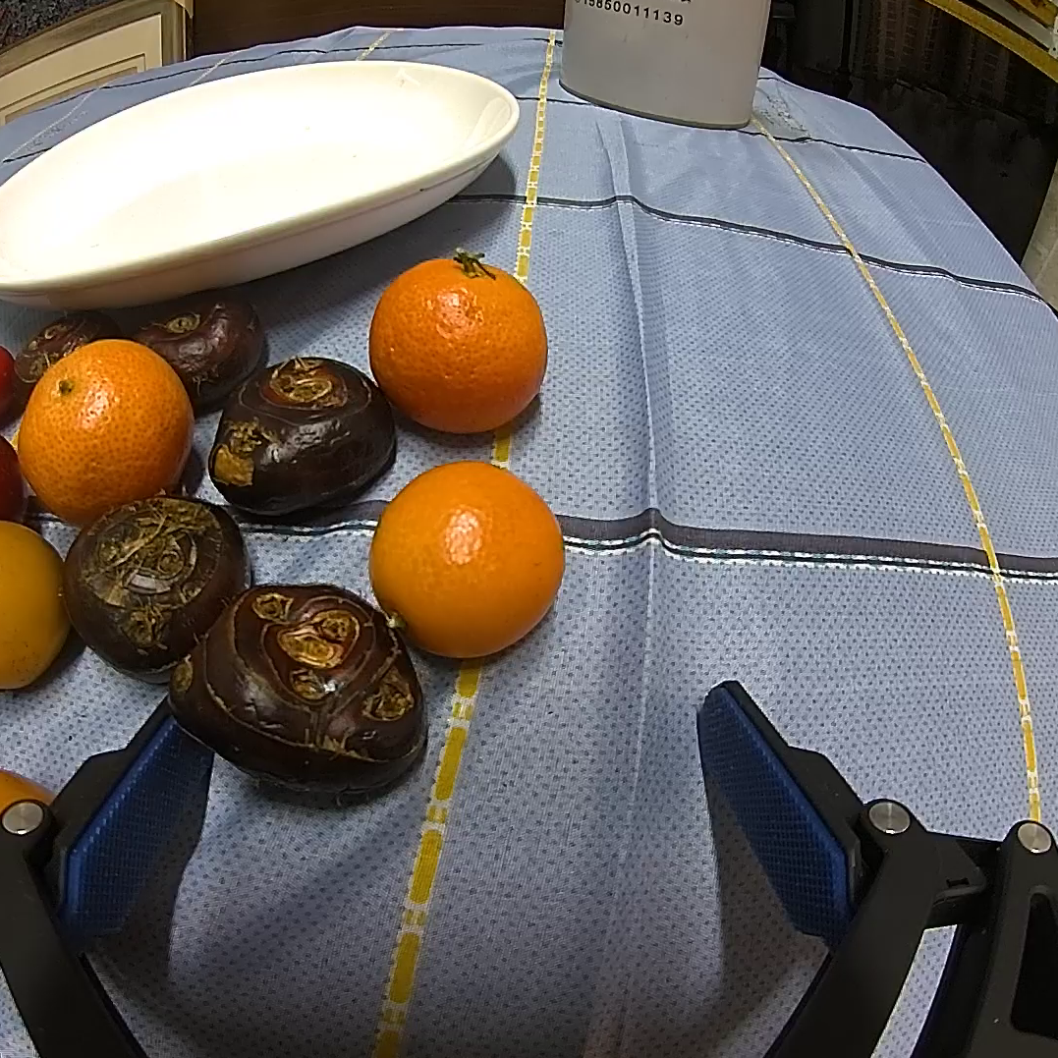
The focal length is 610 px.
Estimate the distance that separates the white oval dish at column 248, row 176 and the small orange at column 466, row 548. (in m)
Approx. 0.239 m.
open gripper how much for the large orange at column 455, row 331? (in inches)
Approx. 1.7 in.
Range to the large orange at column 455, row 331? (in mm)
Approx. 130 mm.
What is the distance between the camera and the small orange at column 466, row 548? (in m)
Approx. 0.101 m.
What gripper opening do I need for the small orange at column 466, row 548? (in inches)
Approx. 1.3 in.
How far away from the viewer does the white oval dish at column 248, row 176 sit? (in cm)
Approx. 24.0 cm.
